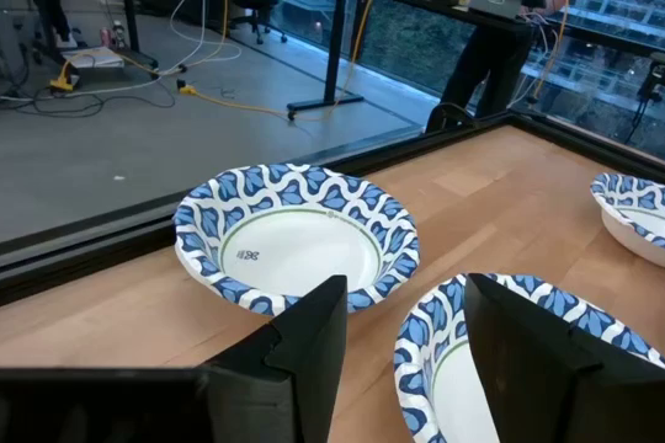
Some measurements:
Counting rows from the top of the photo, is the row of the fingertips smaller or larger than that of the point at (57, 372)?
Smaller.

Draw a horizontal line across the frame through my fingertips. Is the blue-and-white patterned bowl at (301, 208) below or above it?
Above.

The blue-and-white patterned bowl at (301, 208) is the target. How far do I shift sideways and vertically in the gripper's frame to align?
Left: 76 mm, then down: 55 mm.

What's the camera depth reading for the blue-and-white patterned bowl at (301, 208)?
367 mm.

